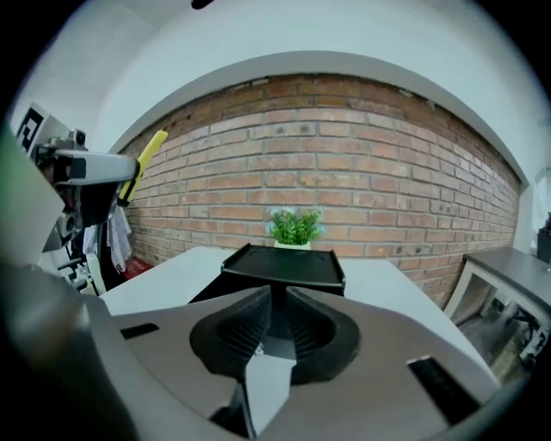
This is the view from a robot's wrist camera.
closer one? pixel [337, 113] / the box at [283, 263]
the box at [283, 263]
Which is at less depth: pixel [275, 272] or pixel [341, 214]?
pixel [275, 272]
What's the as-the-crow-flies distance from pixel [333, 143] to the box at [283, 263]?
421 millimeters
If you stretched a string from pixel [341, 214] straight to pixel [379, 251], how long would it be?
218 millimeters
Is pixel [333, 143] less than 200 millimeters out from the lens? (Y/N)
N
distance camera pixel [223, 185]
497 millimeters
